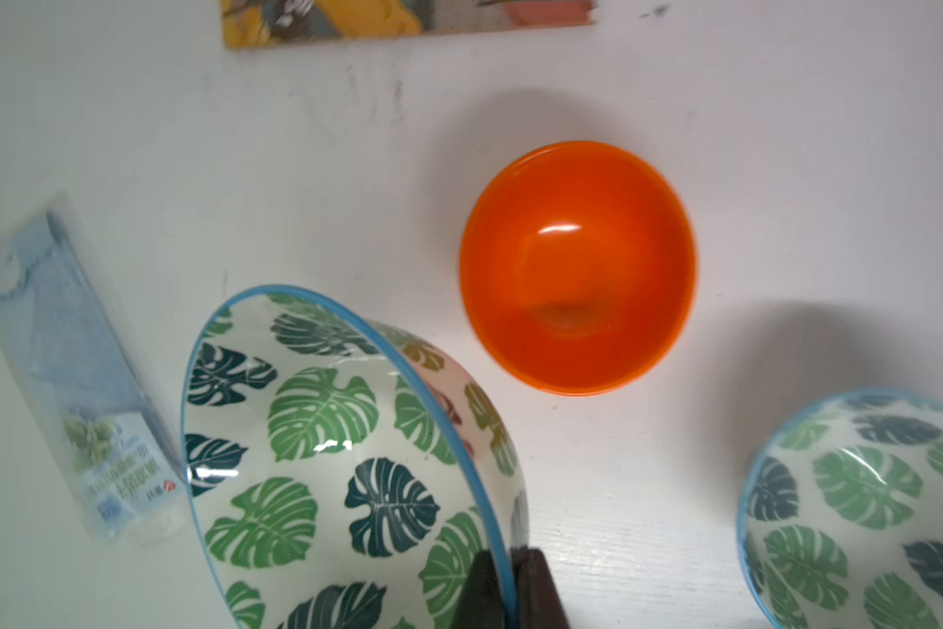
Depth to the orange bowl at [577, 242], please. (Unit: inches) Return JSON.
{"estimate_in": 9.5}
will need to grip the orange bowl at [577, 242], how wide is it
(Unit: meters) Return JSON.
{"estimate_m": 0.109}
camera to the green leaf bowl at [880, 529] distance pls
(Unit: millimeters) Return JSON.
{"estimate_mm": 219}
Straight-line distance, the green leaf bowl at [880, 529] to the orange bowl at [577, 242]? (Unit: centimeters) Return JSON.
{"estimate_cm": 21.0}
